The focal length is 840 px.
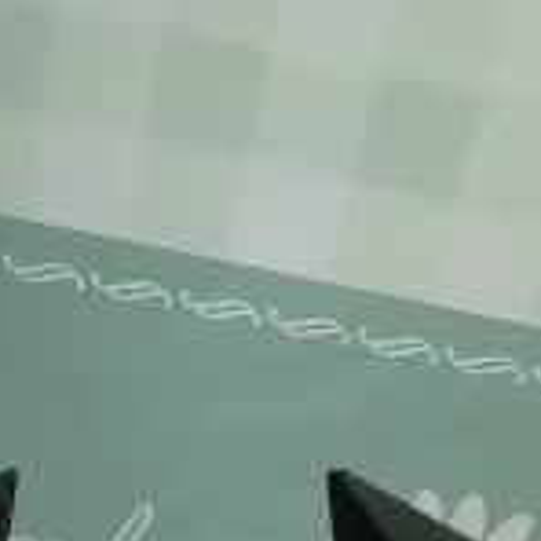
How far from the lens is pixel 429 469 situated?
0.35 meters

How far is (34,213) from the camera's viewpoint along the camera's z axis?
12.85 inches

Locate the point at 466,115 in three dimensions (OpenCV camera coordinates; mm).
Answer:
(73, -58, 333)

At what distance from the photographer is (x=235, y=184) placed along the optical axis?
0.33 metres

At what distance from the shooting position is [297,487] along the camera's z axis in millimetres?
348

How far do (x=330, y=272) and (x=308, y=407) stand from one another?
2.21 inches

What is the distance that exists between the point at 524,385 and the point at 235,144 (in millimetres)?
152

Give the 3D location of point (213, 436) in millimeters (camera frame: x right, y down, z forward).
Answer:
(-23, 69, 342)

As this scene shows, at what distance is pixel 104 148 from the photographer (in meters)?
0.32

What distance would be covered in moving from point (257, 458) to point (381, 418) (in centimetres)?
5.3

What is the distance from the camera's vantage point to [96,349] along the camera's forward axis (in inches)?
13.23

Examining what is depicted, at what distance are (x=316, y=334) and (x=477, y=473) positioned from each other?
91 millimetres

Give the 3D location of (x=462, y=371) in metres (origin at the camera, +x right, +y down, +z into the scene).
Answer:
(0.077, 0.041, 0.348)

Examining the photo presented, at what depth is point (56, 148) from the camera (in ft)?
1.06

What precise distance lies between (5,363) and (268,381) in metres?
0.11

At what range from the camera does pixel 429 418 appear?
35.0cm

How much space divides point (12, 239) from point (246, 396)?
4.49 inches

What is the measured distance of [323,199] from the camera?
333 mm
